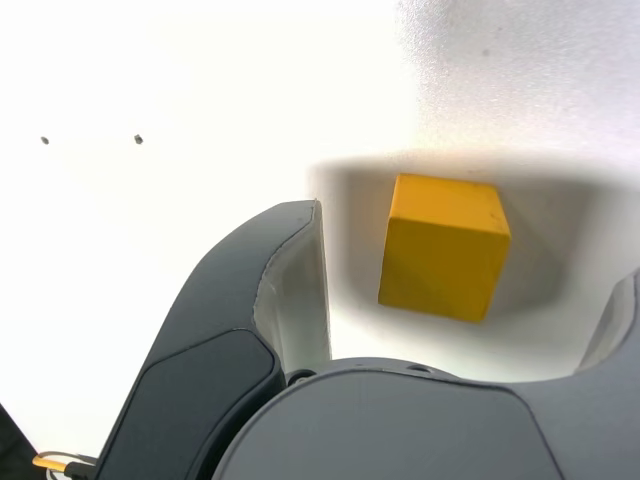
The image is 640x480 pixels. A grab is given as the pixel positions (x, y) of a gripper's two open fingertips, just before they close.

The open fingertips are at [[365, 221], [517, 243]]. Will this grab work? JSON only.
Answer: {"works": true}

